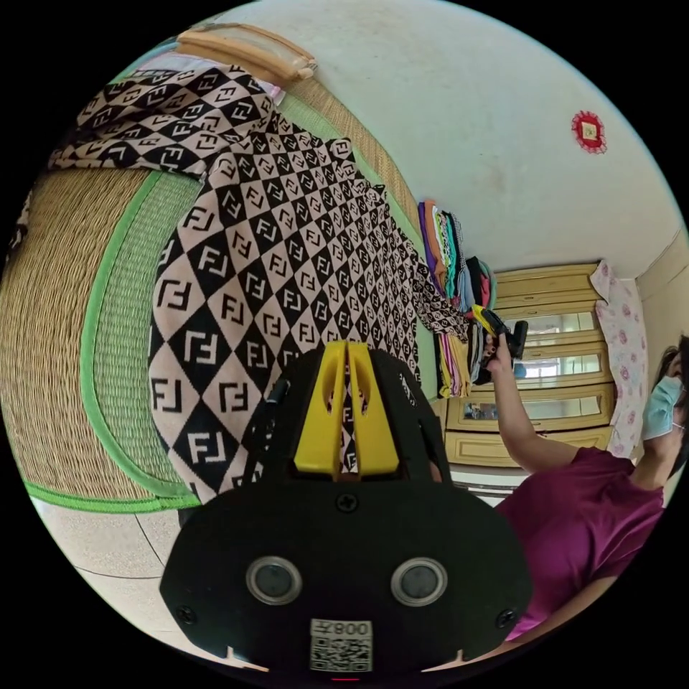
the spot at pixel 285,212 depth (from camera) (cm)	24
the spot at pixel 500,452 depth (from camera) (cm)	147
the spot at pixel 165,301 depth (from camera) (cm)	12
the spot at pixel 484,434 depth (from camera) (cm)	159
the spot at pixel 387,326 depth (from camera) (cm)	48
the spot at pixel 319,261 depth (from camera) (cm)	30
